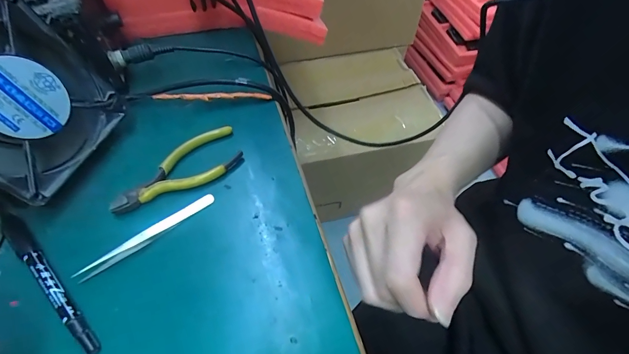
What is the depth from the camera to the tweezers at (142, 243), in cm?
25.3
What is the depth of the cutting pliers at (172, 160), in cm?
29.0
